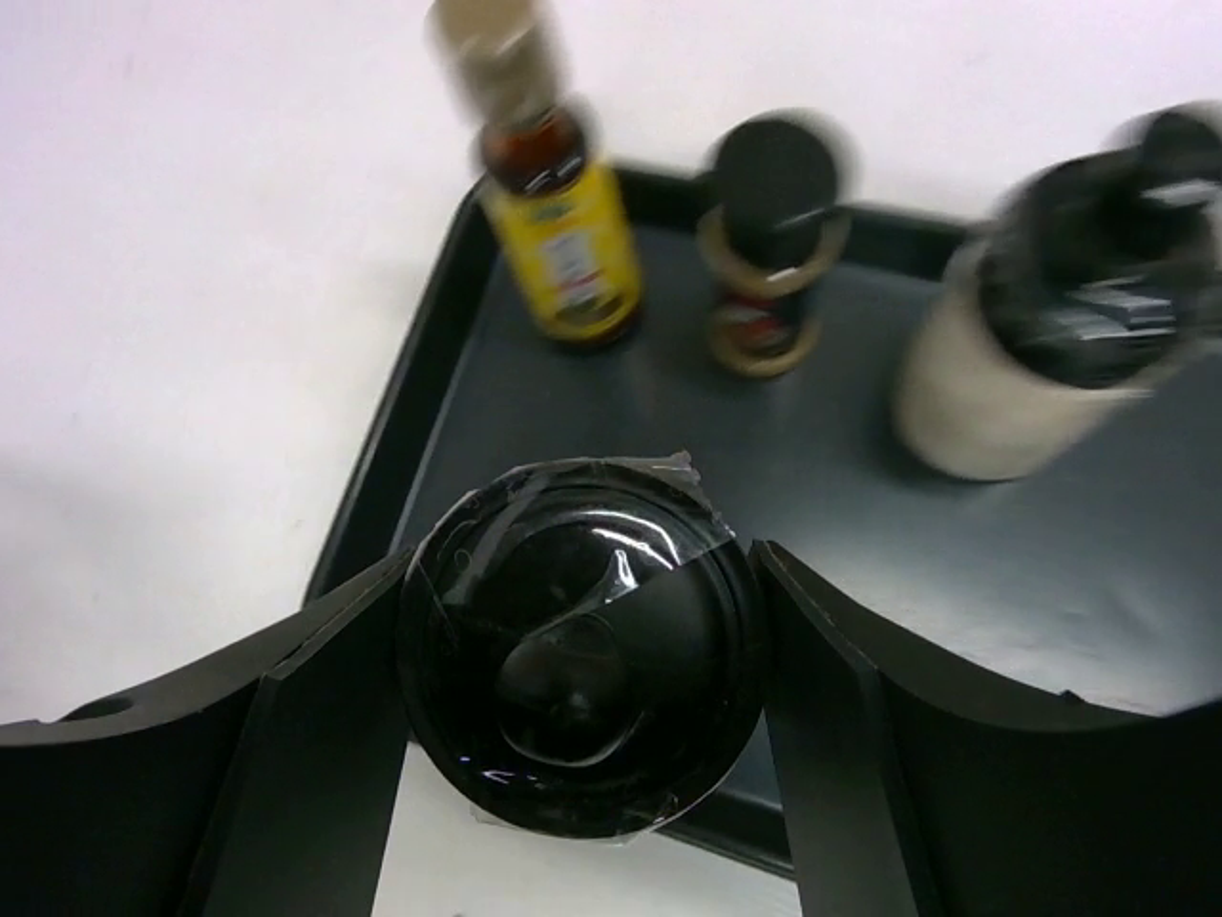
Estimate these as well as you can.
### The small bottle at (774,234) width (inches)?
1.7 inches

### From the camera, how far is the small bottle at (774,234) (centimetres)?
20.6 centimetres

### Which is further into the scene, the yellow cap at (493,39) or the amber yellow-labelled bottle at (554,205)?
the amber yellow-labelled bottle

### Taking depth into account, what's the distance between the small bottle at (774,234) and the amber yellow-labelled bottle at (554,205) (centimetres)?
6.6 centimetres

